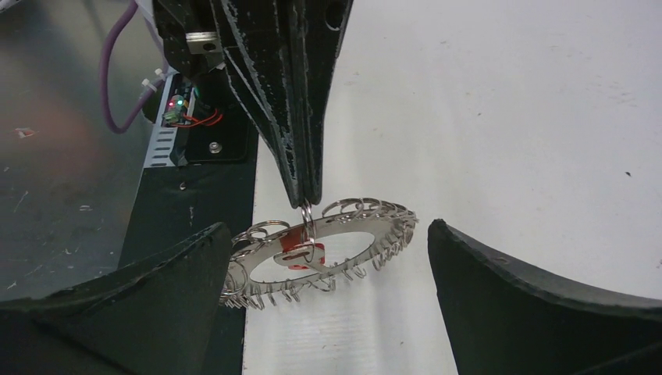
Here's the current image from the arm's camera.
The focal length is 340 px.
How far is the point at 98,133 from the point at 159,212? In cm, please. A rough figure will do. 14
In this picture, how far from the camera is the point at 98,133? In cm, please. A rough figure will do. 40
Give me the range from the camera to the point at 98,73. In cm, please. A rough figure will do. 45
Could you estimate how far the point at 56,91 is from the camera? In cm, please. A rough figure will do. 43
